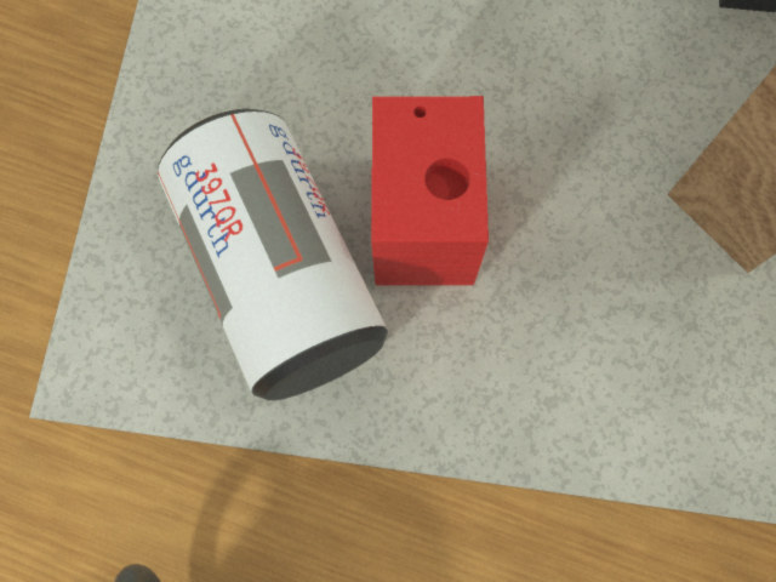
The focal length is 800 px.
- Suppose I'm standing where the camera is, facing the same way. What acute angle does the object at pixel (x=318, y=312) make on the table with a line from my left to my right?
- approximately 64 degrees
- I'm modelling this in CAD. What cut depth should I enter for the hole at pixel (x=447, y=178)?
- approximately 12mm
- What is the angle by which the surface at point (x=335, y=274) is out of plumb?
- approximately 49 degrees
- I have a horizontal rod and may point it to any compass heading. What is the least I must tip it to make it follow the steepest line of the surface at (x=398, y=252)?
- approximately 90 degrees
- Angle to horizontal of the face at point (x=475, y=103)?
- approximately 1 degree
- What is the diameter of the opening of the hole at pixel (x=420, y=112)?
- approximately 6mm
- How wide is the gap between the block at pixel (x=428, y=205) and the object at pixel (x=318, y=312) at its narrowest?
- approximately 8mm
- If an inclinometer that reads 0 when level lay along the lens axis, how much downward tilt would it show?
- approximately 74 degrees
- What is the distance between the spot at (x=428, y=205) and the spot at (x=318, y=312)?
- approximately 66mm
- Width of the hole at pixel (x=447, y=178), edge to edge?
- approximately 20mm
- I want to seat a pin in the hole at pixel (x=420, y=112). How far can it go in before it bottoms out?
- approximately 6mm
